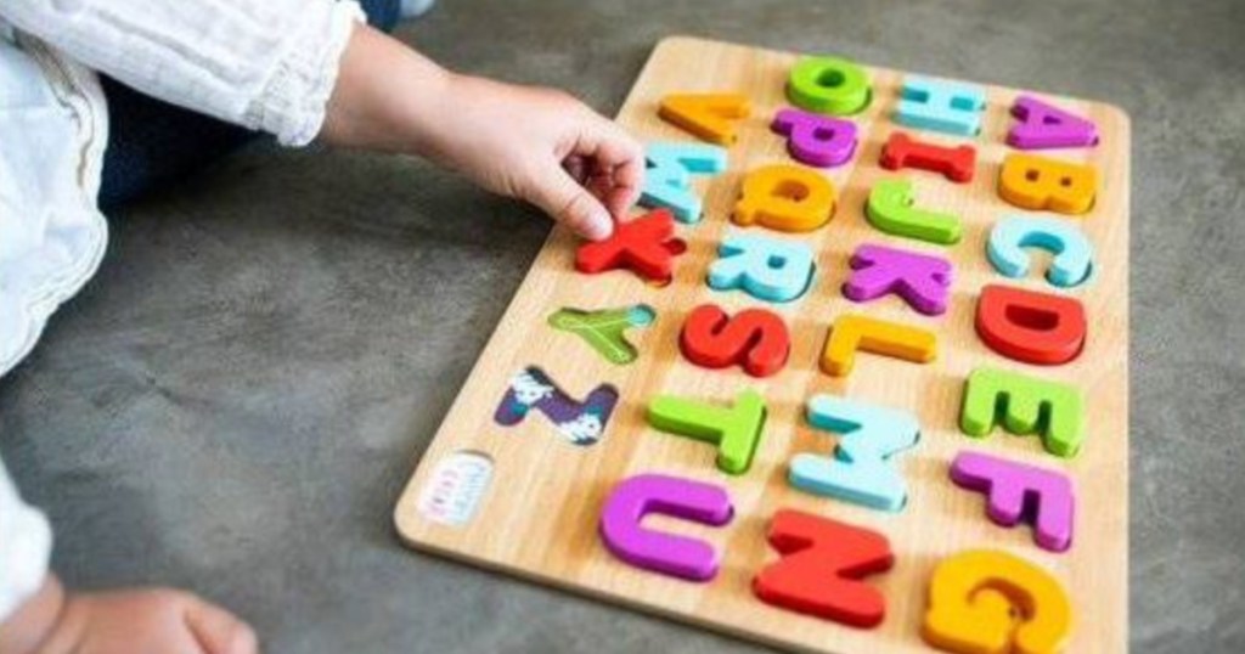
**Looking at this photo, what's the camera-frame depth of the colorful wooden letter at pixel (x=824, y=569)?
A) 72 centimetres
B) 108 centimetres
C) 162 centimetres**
A) 72 centimetres

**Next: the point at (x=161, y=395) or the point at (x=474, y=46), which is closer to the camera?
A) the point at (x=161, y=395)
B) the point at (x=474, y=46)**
A) the point at (x=161, y=395)

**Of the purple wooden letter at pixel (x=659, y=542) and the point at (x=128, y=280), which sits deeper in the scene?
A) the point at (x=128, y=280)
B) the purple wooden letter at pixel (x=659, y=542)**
A) the point at (x=128, y=280)

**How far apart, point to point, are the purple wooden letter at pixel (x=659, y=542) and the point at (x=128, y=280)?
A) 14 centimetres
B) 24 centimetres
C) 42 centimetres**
B) 24 centimetres

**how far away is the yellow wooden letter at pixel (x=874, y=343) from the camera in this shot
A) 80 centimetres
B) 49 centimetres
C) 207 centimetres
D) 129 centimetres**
A) 80 centimetres

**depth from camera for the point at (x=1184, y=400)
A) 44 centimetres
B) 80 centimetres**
B) 80 centimetres

